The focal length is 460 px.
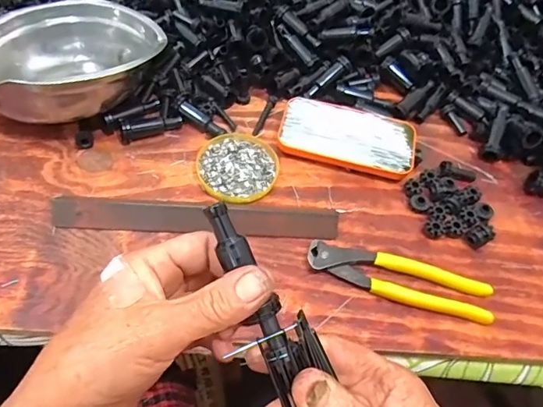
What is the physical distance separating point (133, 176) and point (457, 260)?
32.9cm

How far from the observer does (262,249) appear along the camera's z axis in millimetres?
437

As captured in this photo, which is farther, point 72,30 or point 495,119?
point 495,119

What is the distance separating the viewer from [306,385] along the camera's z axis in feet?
0.74

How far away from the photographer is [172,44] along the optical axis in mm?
543

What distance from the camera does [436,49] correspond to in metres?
0.59

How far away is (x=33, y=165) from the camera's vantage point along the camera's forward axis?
459 millimetres

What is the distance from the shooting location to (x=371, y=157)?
0.49 m

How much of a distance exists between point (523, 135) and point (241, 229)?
324 mm

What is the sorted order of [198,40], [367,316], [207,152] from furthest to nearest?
1. [198,40]
2. [207,152]
3. [367,316]

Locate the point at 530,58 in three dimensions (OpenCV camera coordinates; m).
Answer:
(0.329, -0.185, 0.609)

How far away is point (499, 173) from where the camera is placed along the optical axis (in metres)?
0.53

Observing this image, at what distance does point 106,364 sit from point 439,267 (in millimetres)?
326

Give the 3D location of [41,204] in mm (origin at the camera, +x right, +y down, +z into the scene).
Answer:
(-222, 1, 434)

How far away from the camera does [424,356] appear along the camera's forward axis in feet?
1.34

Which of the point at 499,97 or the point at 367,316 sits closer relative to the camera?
the point at 367,316

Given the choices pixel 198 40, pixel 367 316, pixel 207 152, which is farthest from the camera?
pixel 198 40

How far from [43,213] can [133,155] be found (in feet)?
0.35

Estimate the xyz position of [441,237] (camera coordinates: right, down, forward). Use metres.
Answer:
(0.165, 0.033, 0.463)

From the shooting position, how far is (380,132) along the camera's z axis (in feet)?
1.69

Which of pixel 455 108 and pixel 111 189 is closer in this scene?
pixel 111 189

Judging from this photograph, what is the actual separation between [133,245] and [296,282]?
15.6 centimetres

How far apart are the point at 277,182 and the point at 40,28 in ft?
0.98
